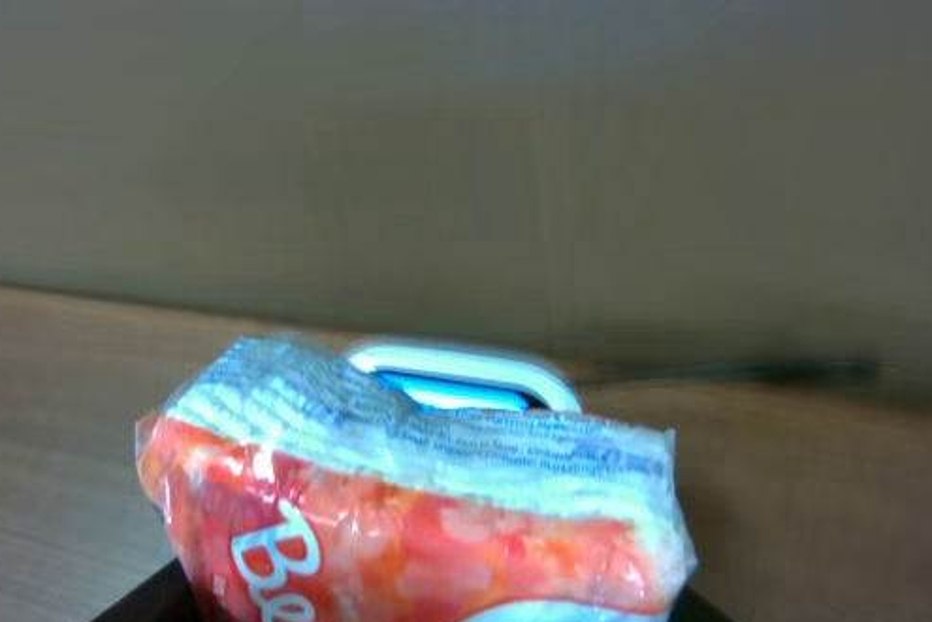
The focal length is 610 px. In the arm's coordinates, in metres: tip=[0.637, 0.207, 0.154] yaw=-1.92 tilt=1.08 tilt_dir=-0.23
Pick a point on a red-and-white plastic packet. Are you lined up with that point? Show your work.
Red-and-white plastic packet: at (413, 543)
Going straight down, the gripper lands at: (416, 561)
Error right in the image ~ 0.006 m
Error up in the image ~ -0.008 m (measured parallel to the ground, though from here the point appears above the landing spot)
Image right, in the arm's axes = (cos(yaw), sin(yaw)) = (cos(-1.92), sin(-1.92)) = (-0.342, -0.940)
Image up, in the arm's axes = (-sin(yaw), cos(yaw)) = (0.940, -0.342)
Move = error right * image right + error up * image up = 0.006 * (-0.342, -0.940) + (-0.008) * (0.940, -0.342) = (-0.010, -0.003) m
New position = tip + move = (0.637, 0.207) + (-0.010, -0.003) = (0.627, 0.204) m
Length of the move = sqrt((-0.010)**2 + (-0.003)**2) = 0.010 m
Lined up (within 0.02 m)? 0.010 < 0.02, so yes
